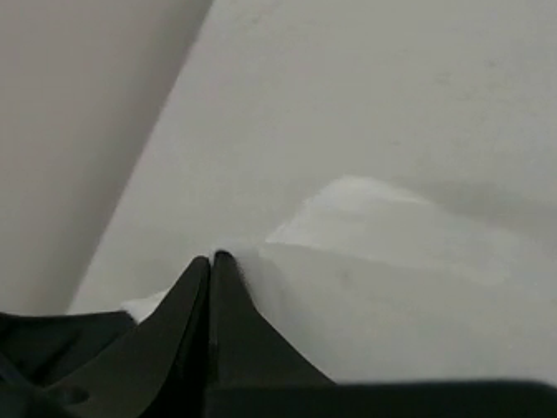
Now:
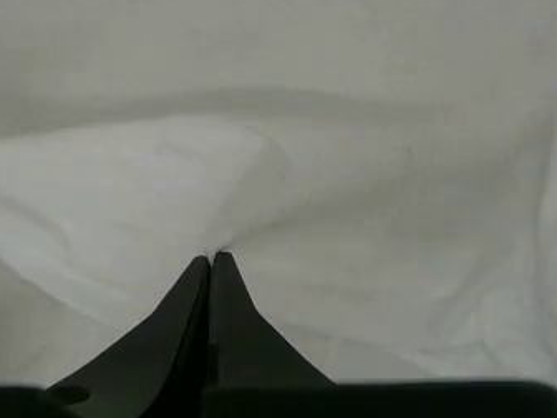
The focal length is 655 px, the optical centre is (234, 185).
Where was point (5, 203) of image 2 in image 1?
hidden
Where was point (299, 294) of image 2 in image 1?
hidden
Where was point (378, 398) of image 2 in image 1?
on the gripper
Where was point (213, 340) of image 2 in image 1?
on the gripper
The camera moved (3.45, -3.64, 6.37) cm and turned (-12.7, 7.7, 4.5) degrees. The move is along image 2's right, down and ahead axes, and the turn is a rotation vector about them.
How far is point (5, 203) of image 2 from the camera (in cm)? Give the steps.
In image 1: hidden, so can't triangulate
Depth by eye ≈ 32.7 cm
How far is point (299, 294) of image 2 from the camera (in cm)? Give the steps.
In image 1: hidden, so can't triangulate
Depth by eye ≈ 39.2 cm
